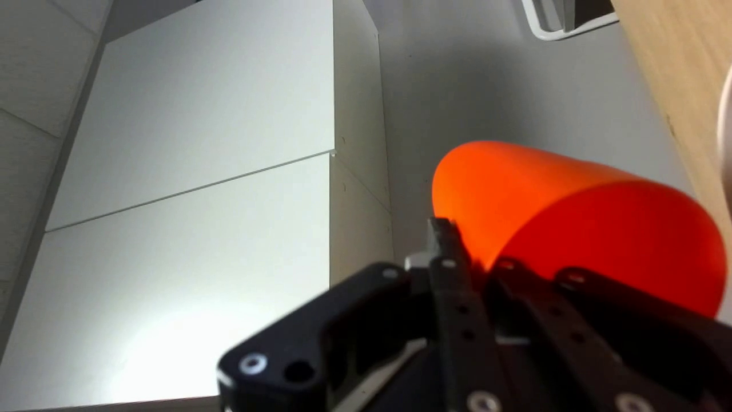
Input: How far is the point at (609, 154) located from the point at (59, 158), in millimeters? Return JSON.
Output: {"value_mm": 1663}
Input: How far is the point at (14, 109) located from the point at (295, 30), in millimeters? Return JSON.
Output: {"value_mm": 1035}
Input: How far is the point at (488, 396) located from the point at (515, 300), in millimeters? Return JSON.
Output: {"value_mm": 40}
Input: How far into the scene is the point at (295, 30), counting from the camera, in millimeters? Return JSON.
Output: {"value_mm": 967}
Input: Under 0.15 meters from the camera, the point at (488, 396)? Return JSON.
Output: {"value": true}
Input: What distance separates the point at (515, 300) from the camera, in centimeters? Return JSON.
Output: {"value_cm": 10.5}
